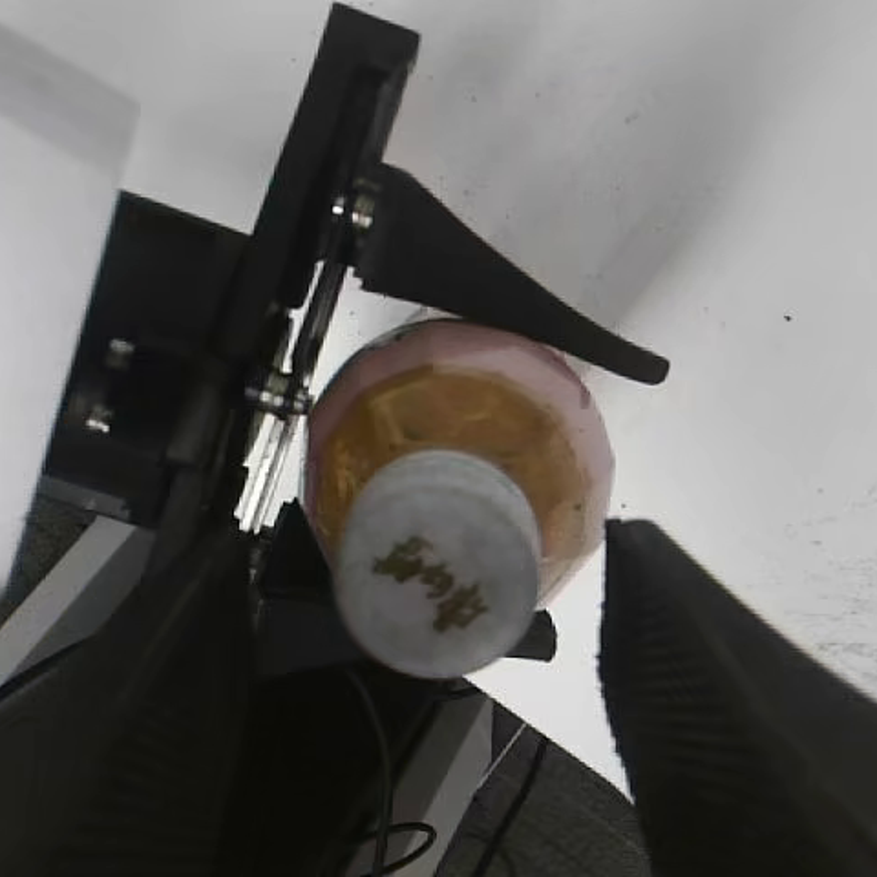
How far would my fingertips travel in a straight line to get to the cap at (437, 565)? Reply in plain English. approx 5 mm
